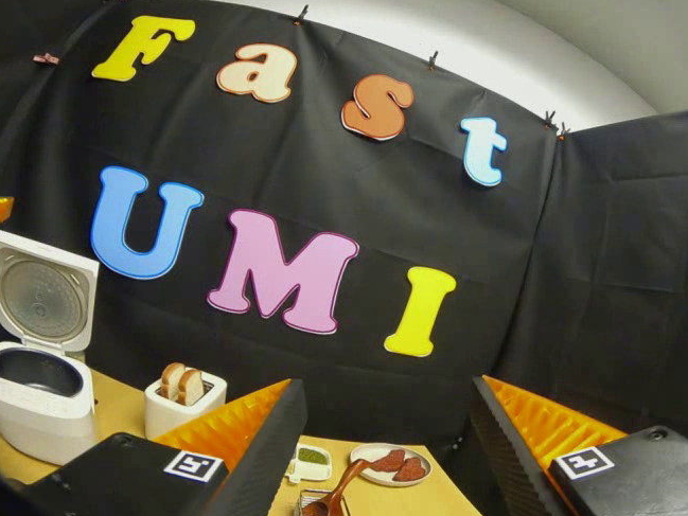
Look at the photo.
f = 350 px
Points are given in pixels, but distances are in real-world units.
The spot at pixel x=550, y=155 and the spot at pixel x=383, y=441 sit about 137.0cm from each other.
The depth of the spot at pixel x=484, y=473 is 83.7cm.
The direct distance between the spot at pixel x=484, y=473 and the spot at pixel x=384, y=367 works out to 56.4cm.
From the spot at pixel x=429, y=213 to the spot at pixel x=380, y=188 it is 17.6cm.
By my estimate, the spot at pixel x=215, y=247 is 88.3cm from the camera.
